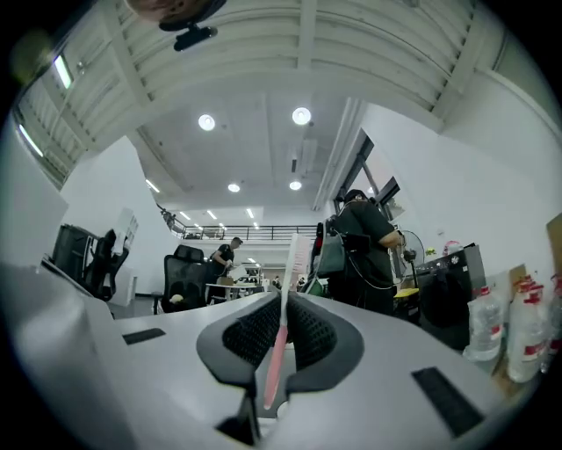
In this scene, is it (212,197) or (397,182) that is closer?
(397,182)

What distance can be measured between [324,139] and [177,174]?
7.208 meters

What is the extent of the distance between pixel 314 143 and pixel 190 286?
5327 mm

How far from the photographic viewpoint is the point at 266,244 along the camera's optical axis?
6371mm

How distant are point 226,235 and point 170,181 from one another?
4.446 meters

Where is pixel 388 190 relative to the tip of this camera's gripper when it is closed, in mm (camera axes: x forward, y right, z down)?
(2507, 2420, -942)

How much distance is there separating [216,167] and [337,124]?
17.959 ft

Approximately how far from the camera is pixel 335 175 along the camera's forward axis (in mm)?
4980

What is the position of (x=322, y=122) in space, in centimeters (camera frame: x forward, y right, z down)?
(378.5, 126.4, -362.5)

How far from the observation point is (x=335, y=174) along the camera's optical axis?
5032 mm

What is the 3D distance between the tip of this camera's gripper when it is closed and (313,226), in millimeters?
6939

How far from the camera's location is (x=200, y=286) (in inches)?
49.62

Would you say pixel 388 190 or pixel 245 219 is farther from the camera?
pixel 245 219

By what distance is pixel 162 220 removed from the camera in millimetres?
3573

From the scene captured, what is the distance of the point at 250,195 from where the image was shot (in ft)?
23.441

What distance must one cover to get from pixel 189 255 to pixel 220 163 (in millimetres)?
5634

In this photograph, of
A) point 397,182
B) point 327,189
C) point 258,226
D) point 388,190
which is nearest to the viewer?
point 397,182

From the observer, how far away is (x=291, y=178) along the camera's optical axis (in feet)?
20.701

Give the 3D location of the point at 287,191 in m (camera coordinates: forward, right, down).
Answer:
(7.149, 0.094, -2.025)

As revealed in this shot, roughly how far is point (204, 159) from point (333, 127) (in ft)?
18.237

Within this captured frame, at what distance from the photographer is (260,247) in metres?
6.331

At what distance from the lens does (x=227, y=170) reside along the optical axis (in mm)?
5880

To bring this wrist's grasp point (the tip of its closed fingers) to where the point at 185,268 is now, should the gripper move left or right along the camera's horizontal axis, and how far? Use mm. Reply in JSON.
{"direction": "left", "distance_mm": 1102}

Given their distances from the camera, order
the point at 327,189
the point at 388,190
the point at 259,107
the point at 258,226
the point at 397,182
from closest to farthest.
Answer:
the point at 397,182, the point at 388,190, the point at 259,107, the point at 327,189, the point at 258,226

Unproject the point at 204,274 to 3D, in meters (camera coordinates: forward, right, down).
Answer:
(1.359, -0.950, 0.542)

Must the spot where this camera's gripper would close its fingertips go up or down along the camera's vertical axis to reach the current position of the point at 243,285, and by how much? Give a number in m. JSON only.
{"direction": "down", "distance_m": 0.962}
